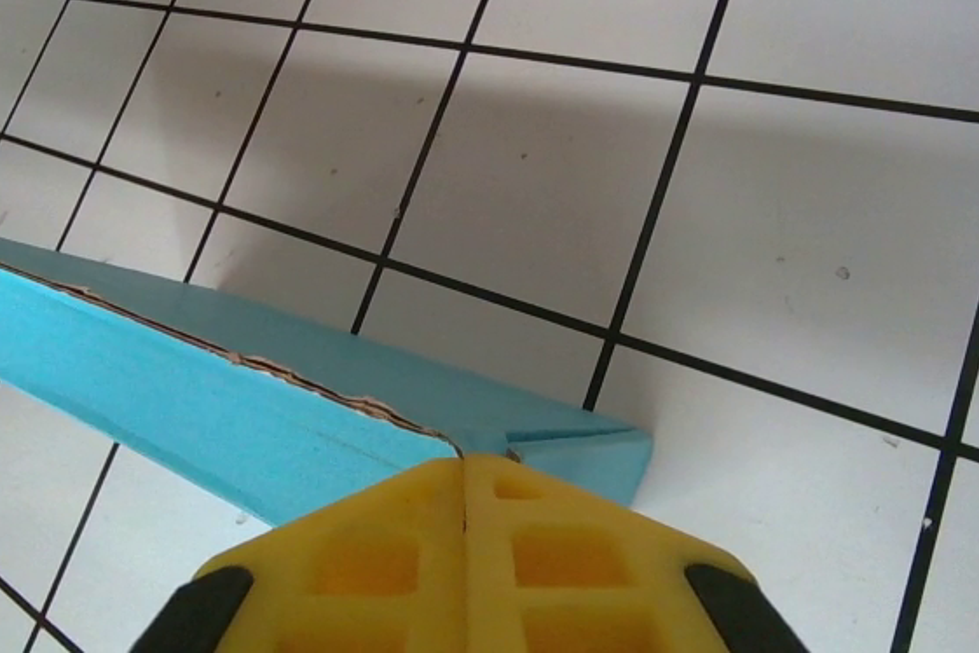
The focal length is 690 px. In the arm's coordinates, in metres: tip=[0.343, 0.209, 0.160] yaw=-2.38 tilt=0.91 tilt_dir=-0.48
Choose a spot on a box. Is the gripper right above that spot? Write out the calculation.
Box: pixel (152, 365)
Spot straight below the gripper: (642, 506)
Gap right in the picture ~ -0.065 m
Gap up in the picture ~ 0.025 m
Picture right, in the arm's axes = (cos(yaw), sin(yaw)) = (cos(-2.38), sin(-2.38)) = (-0.724, -0.690)
Picture up, in the arm's axes = (-sin(yaw), cos(yaw)) = (0.690, -0.724)
Move = gap right * picture right + gap up * picture up = -0.065 * (-0.724, -0.690) + 0.025 * (0.690, -0.724) = (0.064, 0.027) m
Target = tip + move = (0.343, 0.209) + (0.064, 0.027) = (0.407, 0.236) m
Distance to move = sqrt(0.064**2 + 0.027**2) = 0.069 m
Lined up (within 0.02 m)? 0.069 >= 0.02, so no
